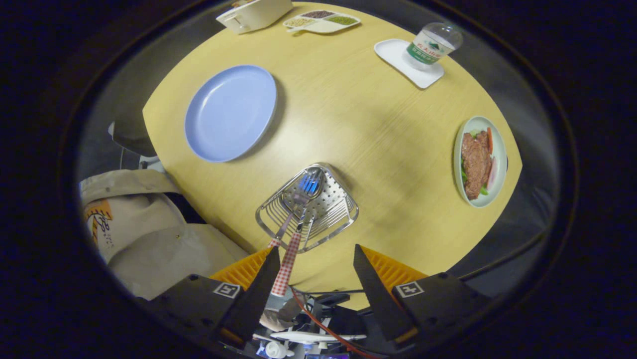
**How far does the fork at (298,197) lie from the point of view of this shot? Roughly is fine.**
26 cm

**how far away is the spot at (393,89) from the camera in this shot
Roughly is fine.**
22 cm

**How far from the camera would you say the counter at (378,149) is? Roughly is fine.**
24 cm

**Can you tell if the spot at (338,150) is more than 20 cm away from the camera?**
Yes

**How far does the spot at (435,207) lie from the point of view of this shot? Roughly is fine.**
26 cm

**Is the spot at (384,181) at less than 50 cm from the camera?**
Yes

